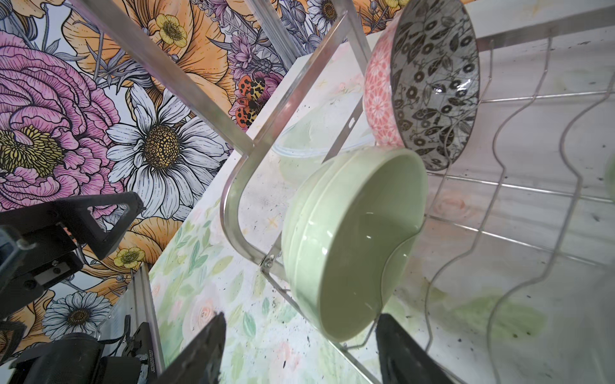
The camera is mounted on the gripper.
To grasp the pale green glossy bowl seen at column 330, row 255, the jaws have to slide right.
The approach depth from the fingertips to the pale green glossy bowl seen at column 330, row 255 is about 10 millimeters.
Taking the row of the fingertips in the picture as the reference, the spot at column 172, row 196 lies above it.
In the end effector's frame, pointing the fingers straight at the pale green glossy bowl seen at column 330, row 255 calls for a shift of 13 millimeters to the right and 29 millimeters up.
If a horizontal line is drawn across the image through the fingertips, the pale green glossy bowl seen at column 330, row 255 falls above it.
